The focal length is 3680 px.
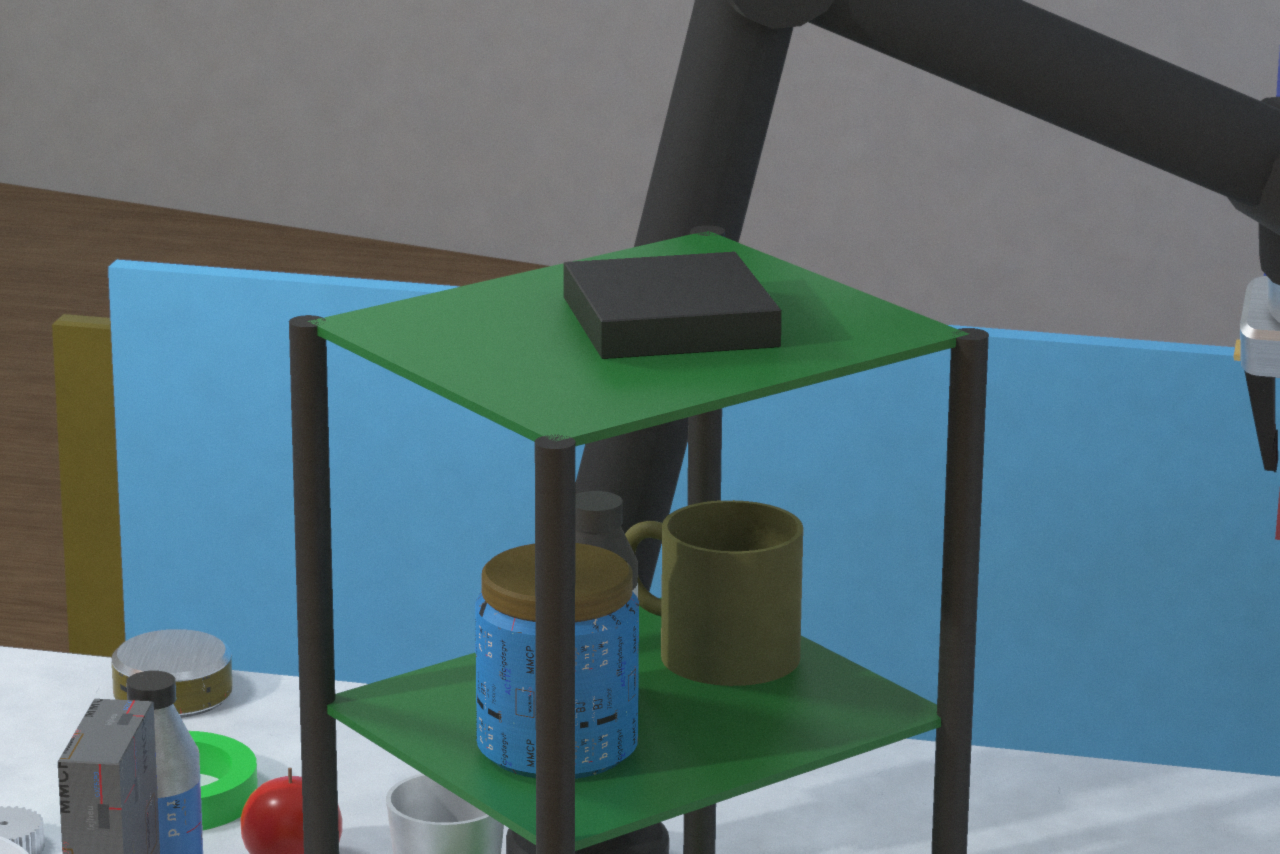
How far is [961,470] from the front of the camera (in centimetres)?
200.9

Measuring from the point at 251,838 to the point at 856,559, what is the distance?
0.721m

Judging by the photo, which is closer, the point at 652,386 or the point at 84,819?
the point at 652,386

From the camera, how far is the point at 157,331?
9.812ft

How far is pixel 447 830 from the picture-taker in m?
2.213

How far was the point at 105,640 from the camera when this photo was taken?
4288 mm

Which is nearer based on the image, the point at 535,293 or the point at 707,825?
the point at 535,293

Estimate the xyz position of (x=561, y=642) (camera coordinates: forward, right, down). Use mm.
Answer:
(1862, -40, 109)

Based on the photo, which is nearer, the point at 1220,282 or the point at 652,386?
the point at 652,386

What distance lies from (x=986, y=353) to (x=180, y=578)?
1227mm

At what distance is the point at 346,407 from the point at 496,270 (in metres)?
2.853

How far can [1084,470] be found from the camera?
2854 millimetres

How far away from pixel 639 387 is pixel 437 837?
0.425 metres

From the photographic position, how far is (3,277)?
5.771m

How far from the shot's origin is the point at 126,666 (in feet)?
8.532

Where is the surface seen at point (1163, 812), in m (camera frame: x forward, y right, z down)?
(2.473, 0.352, 0.259)

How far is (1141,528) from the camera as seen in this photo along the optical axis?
9.385 ft
